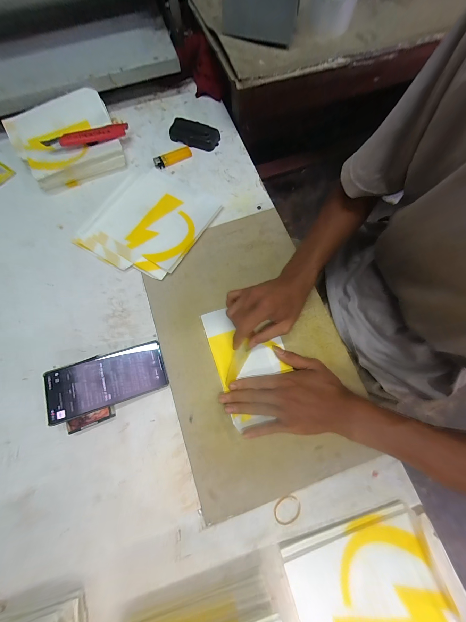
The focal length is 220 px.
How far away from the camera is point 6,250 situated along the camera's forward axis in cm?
40.7

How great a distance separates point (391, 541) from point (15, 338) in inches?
24.34

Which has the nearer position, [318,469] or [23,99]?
[318,469]

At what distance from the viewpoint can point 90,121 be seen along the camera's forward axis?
48.2 cm

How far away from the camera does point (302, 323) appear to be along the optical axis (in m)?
0.371

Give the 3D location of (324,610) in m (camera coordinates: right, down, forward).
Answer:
(0.112, 0.364, 0.269)

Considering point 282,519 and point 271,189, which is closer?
point 282,519

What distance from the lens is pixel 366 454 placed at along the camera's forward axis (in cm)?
31.3

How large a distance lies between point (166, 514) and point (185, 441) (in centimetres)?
9.1

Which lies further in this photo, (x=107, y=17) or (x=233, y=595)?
(x=107, y=17)

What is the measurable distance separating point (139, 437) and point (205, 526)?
147mm

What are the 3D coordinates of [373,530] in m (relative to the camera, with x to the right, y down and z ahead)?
(0.180, 0.281, 0.284)

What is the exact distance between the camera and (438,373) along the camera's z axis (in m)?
0.395

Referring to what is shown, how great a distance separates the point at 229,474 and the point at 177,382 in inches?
5.84

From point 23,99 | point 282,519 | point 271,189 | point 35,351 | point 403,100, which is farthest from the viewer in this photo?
point 271,189

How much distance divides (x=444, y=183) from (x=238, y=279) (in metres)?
0.278

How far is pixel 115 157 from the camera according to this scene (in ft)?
1.442

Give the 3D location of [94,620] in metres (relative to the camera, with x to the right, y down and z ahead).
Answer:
(-0.170, 0.380, 0.272)

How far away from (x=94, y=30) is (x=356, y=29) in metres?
0.560

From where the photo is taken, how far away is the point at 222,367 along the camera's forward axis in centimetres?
34.4

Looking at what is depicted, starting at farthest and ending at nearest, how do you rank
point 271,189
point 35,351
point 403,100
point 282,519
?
point 271,189, point 35,351, point 282,519, point 403,100

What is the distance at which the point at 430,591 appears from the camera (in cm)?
26.8

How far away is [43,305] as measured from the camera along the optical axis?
1.255 feet
